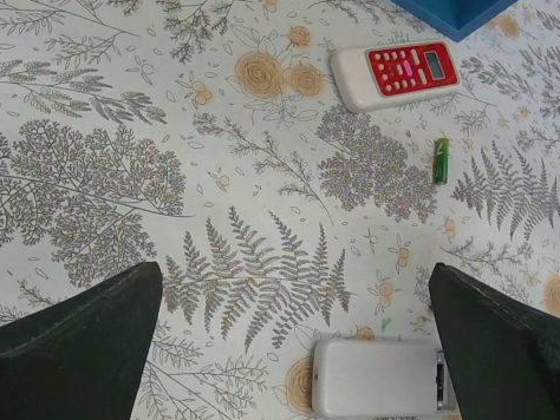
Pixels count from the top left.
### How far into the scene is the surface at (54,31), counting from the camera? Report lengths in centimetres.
Maybe 30.9 centimetres.

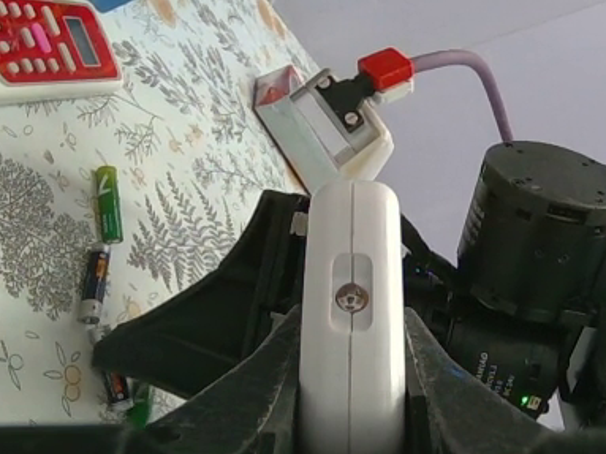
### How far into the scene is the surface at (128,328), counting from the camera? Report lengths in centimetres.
Maybe 29.2 centimetres.

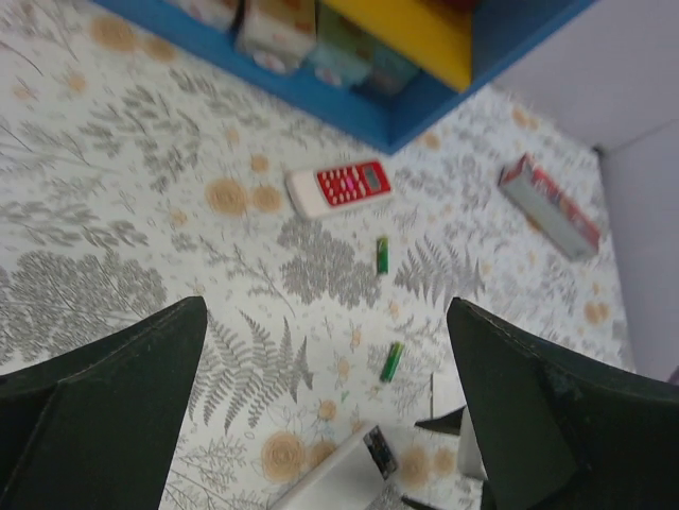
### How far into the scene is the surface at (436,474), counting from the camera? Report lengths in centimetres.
Maybe 42.9 centimetres.

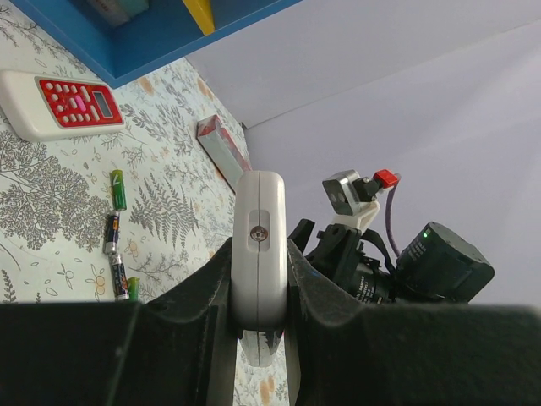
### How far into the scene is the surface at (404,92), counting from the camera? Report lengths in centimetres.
Maybe 88.9 centimetres.

